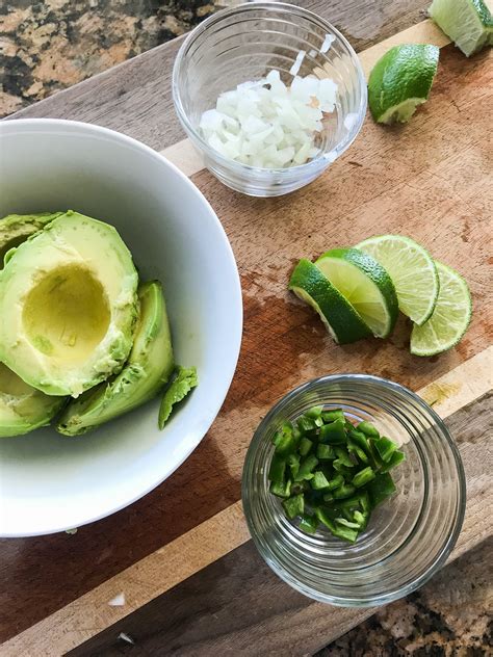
What distance separates the sliced avocado located at (133, 373) from the camera in centimeters? Number only.
=> 40.3
How far apart, point to point, are the small glass bowl located at (392, 522) and the sliced avocado located at (133, 373) in centimeters? Number only.
=> 13.8
The surface at (430, 452) to the chopped white onion located at (270, 120), how far in centimeters? Number only.
=> 16.0
What's the depth of the chopped white onion located at (270, 120) in this frame in centimeters? Number only.
=> 49.0
does the camera sit more than 120 centimeters from the surface at (216, 60)
True or false?
=> false
How much distance separates the camera from the small glass bowl located at (392, 522) in centimeters? Number only.
=> 47.0
Calculate the distance from the surface at (337, 504) to the surface at (299, 396). [centimeters] Number only.
=> 4.8
